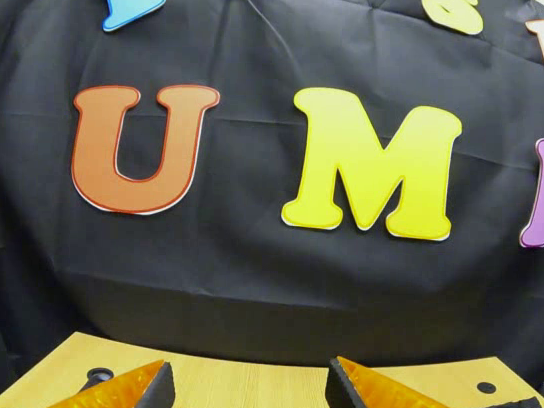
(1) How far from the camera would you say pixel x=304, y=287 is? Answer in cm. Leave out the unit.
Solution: 56.2
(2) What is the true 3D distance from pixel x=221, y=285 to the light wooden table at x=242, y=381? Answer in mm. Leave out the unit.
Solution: 218
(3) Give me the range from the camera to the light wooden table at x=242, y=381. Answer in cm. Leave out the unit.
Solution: 51.5
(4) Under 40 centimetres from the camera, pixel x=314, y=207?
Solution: no
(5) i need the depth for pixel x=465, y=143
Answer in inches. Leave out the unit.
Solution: 21.2
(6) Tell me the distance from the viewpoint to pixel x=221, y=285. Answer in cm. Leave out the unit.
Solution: 56.0
